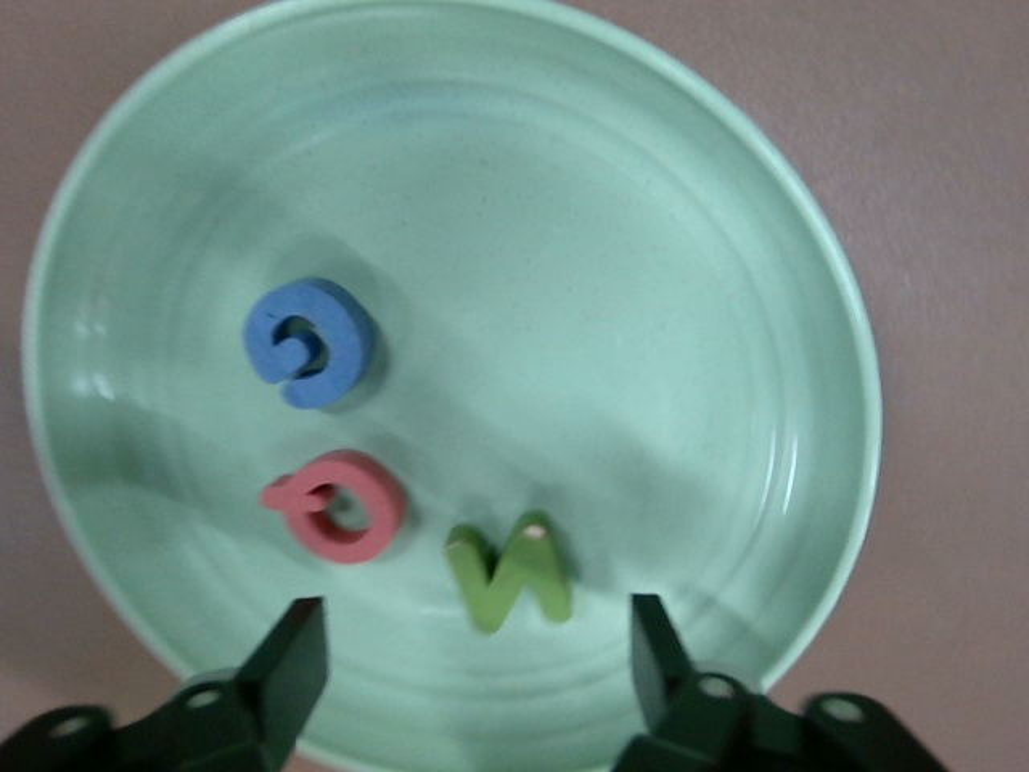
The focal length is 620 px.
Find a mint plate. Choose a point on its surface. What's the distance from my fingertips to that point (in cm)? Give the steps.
Where the fingertips would meet: at (477, 615), depth ≈ 16.4 cm
Mint plate: at (772, 322), depth ≈ 14.0 cm
Ahead = object depth − fingertip depth = 14.0 − 16.4 = -2.4 cm
Right of the fingertips ≈ 6.8 cm
Down from the fingertips ≈ -7.5 cm
Straight-line distance = √(ahead² + right² + down²) = √((-2.4)² + 6.8² + (-7.5)²) = 10.4 cm
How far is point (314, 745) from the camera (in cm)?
17.5
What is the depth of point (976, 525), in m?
0.157
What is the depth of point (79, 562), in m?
0.200
